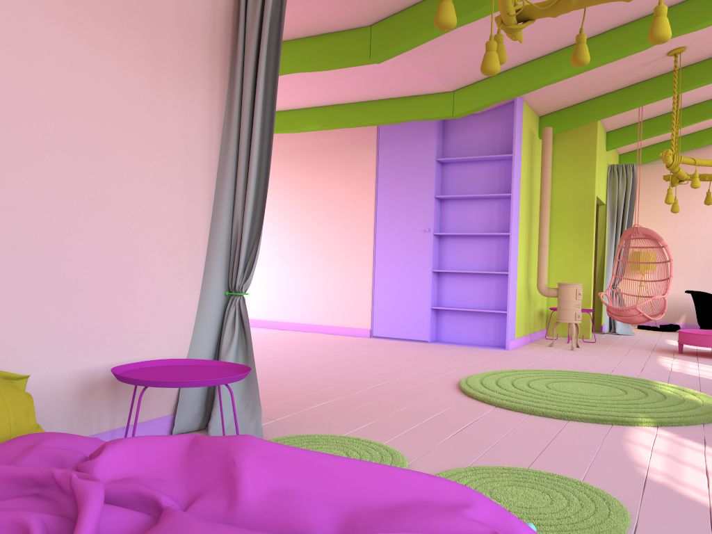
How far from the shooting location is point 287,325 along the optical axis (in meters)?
8.86

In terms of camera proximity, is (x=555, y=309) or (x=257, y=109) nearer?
(x=257, y=109)

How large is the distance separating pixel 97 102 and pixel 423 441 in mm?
2346

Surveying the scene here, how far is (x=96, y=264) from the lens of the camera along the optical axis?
2.85m

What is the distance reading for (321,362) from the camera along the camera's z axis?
598 cm

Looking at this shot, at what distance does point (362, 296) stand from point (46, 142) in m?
5.93

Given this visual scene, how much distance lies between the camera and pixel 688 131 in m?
10.9

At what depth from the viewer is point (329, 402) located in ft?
13.9

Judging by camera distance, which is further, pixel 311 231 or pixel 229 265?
pixel 311 231

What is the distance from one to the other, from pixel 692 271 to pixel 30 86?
11.5 m

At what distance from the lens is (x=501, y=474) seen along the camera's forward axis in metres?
2.74

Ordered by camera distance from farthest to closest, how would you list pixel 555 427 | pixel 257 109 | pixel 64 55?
pixel 555 427 → pixel 257 109 → pixel 64 55

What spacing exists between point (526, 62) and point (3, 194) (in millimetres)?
5501

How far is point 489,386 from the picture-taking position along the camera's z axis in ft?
15.4

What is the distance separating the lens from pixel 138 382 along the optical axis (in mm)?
2460

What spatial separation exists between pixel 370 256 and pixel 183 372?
559 cm

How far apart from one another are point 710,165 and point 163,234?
20.6ft

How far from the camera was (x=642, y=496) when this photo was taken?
261 cm

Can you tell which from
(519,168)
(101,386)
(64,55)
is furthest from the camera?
(519,168)

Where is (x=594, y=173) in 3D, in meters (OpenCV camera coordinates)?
(3.47, -1.47, 8.98)

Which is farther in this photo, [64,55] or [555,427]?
[555,427]

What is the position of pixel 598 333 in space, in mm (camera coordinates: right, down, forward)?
(3913, 957, 9958)

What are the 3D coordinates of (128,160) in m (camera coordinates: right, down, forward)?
(-1.10, -0.55, 2.99)
